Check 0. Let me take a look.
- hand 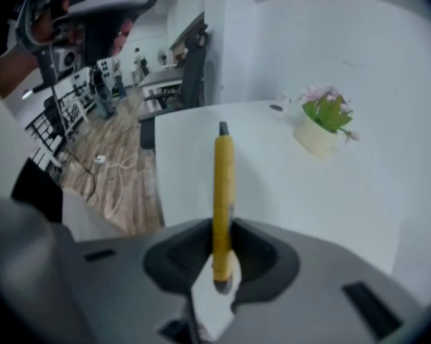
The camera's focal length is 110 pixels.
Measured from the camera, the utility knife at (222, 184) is 9.9 centimeters away.
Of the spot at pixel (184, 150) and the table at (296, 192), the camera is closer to the table at (296, 192).
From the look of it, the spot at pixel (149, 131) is 83.1 centimeters from the camera.
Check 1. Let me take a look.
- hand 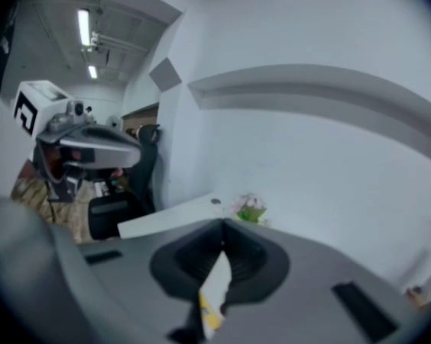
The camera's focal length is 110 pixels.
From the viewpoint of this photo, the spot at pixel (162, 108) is 85.1 centimeters away.
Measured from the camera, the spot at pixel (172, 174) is 84.8 centimeters away.
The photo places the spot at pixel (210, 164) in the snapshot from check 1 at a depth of 80.5 centimeters.
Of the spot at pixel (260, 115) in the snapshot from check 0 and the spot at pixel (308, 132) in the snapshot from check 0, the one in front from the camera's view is the spot at pixel (308, 132) in the snapshot from check 0.
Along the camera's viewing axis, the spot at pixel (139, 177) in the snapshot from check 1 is 82.9 centimeters out.
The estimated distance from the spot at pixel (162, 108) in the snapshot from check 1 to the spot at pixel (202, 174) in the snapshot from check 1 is 66.6 centimeters.
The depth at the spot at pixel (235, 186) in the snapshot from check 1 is 69.2 centimeters.
